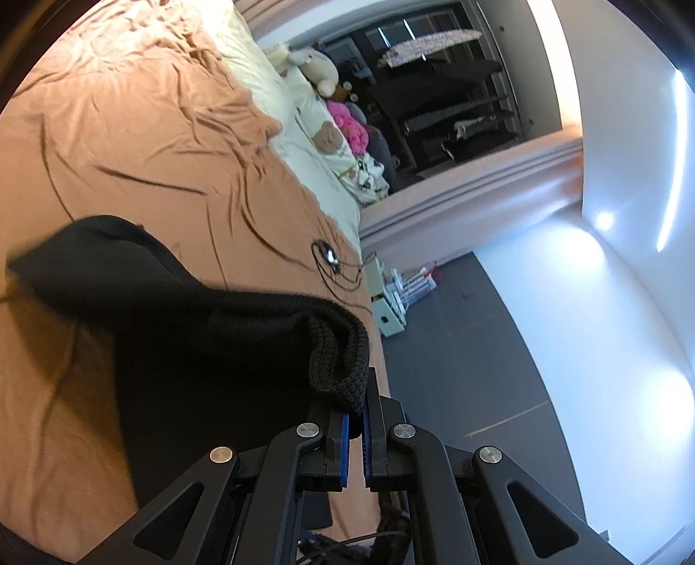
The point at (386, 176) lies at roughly 1.86 m from the camera.
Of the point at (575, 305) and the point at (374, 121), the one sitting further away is the point at (374, 121).
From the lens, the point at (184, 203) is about 0.40 m away.
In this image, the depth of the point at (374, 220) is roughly 1.74 m.
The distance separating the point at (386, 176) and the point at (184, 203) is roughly 1.68 m.
